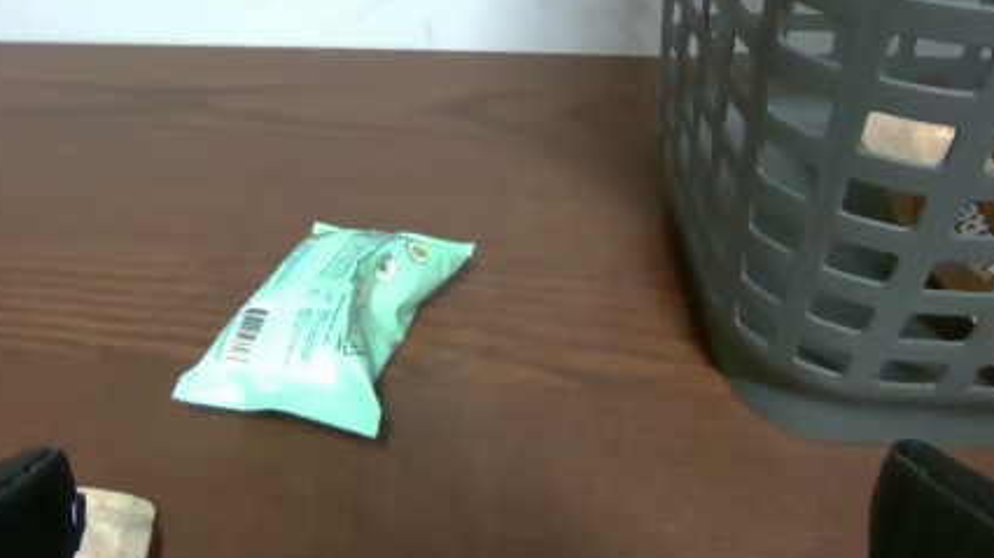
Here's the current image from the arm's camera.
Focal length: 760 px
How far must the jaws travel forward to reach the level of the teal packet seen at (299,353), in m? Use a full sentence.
The gripper's remaining advance to be level with the teal packet seen at (299,353) is 0.17 metres.
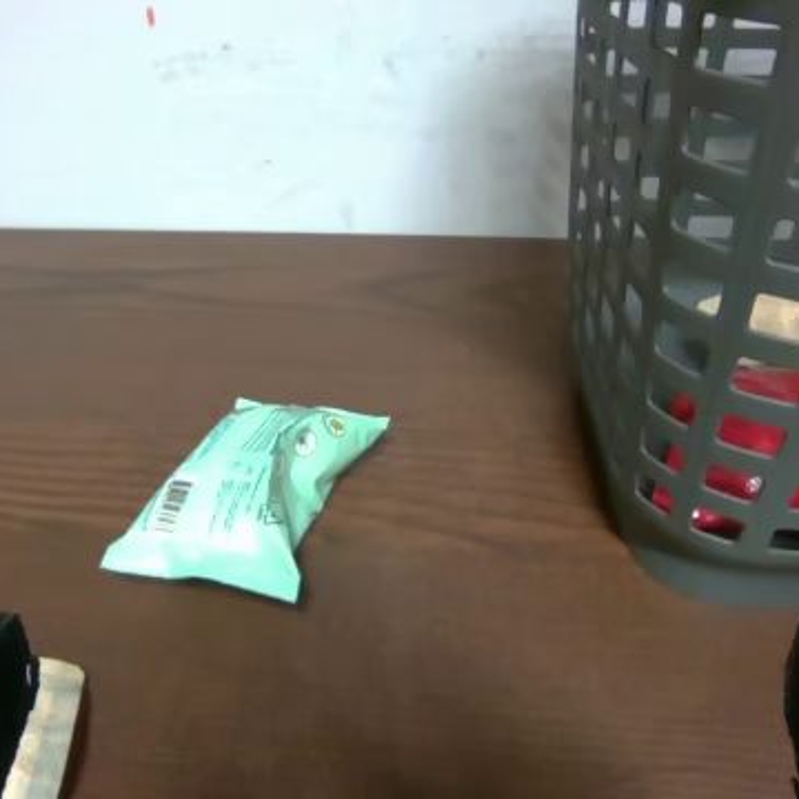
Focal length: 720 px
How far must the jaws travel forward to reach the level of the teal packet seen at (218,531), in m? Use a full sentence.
The gripper's remaining advance to be level with the teal packet seen at (218,531) is 0.17 metres.
